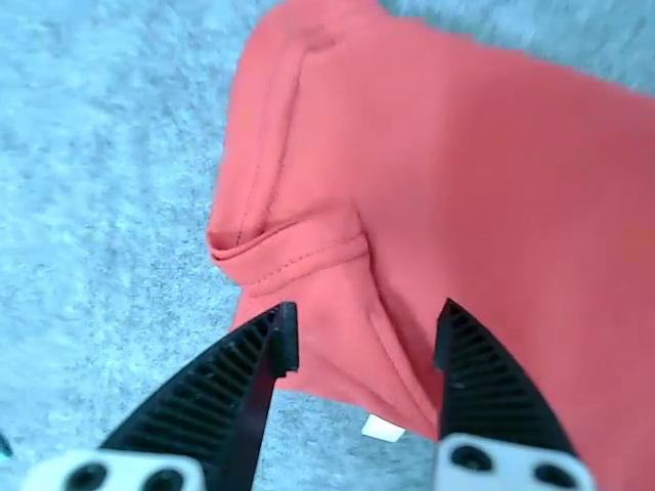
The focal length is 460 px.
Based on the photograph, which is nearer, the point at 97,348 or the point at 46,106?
the point at 46,106

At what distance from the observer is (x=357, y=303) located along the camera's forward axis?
165mm

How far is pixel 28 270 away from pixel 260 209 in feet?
0.293

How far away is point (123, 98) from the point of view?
146 millimetres

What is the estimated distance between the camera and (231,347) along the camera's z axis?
10.8 centimetres

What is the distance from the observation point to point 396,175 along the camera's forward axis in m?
0.155

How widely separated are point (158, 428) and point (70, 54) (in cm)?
11.5

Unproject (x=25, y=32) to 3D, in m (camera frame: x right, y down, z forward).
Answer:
(-0.086, -0.062, 0.138)

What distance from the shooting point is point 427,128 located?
0.490 ft

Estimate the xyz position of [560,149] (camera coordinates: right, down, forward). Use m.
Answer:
(0.079, -0.029, 0.150)

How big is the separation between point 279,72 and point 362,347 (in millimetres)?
98

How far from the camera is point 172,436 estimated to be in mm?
83

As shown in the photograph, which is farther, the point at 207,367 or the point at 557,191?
the point at 557,191

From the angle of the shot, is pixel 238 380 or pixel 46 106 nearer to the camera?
pixel 238 380

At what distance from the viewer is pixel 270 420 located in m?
0.197

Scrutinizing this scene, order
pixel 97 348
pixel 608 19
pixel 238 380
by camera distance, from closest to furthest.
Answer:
pixel 238 380 → pixel 608 19 → pixel 97 348

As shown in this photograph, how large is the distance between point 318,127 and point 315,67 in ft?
0.059

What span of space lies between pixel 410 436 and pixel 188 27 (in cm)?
17.8

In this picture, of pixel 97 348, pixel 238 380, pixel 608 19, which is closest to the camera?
pixel 238 380

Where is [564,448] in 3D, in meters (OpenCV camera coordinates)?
(0.040, 0.034, 0.076)

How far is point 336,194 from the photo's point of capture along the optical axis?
0.157 metres

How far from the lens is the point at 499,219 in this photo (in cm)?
15.7
